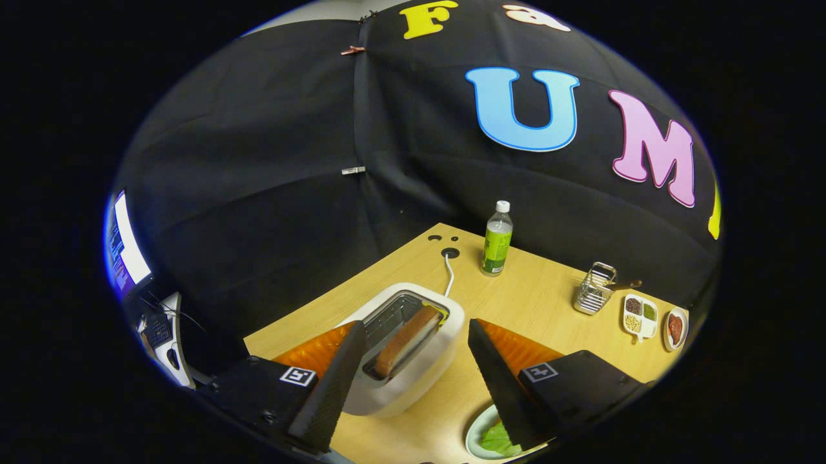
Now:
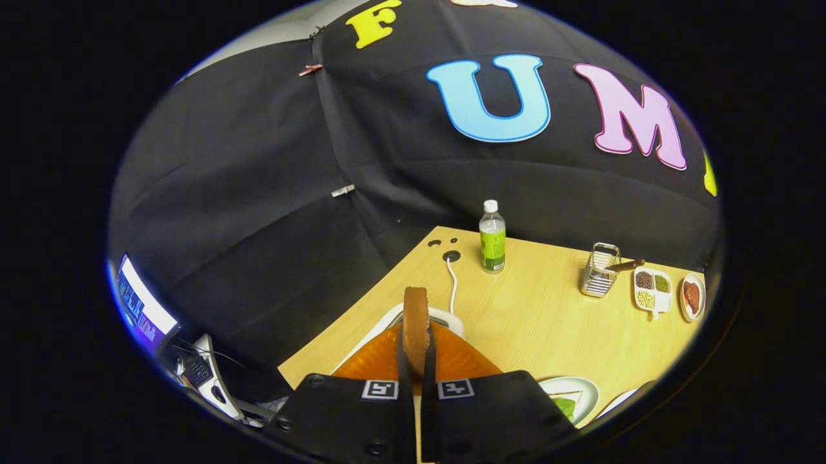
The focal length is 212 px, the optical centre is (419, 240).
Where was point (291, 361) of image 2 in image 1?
[259, 334]
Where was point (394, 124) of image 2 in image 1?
[422, 115]
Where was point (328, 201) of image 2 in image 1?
[336, 177]
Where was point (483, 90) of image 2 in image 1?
[516, 98]
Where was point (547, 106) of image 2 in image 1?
[575, 123]
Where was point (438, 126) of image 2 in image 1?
[464, 124]
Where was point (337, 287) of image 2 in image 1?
[323, 267]
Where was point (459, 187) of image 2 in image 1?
[470, 188]
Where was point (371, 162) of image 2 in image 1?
[389, 148]
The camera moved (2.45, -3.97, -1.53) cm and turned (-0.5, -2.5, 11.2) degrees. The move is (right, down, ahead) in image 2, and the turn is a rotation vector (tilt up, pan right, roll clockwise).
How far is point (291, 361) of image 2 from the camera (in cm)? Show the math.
Same point in image 1: (259, 334)
Lens distortion: too large to triangulate
Estimated depth: about 38.4 cm
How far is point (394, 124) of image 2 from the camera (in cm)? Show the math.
Same point in image 1: (422, 115)
Lens distortion: too large to triangulate
Estimated depth: about 65.3 cm
